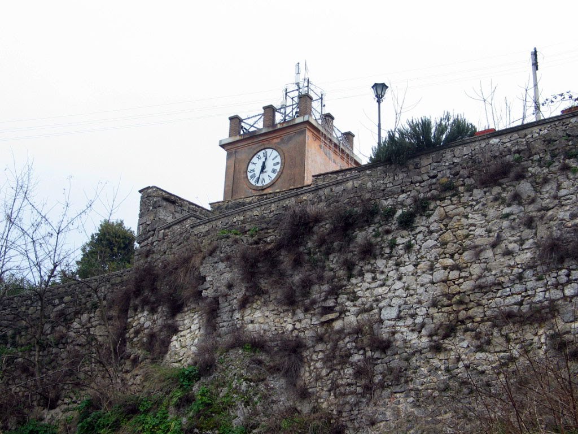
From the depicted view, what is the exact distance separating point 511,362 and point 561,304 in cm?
101

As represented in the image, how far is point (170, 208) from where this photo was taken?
1554 centimetres

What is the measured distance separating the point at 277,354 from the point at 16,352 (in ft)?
25.0

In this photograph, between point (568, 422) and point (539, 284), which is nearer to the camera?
point (568, 422)

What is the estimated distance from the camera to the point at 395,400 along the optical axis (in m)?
9.35

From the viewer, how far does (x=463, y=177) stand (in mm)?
10344

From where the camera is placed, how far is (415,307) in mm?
9875

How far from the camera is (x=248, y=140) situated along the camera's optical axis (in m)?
21.4

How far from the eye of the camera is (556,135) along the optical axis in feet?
32.1

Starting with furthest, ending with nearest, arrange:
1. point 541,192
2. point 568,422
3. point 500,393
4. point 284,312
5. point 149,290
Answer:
point 149,290, point 284,312, point 541,192, point 500,393, point 568,422

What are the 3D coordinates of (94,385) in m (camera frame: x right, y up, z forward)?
(-3.90, -3.38, 13.12)

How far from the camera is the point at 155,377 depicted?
12.0 m

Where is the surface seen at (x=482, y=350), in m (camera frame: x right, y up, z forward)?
(2.67, -1.83, 9.00)

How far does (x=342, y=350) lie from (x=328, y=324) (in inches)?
22.6

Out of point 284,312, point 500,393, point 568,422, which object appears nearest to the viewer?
point 568,422

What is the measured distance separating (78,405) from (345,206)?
662 centimetres

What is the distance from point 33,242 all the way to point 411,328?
8789 millimetres

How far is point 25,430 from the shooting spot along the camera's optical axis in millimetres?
13250

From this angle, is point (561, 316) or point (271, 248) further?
point (271, 248)

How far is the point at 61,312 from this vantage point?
15273 mm

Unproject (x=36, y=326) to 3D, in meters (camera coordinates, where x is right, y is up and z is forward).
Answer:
(-5.85, -2.55, 15.19)

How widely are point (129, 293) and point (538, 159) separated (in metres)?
8.72
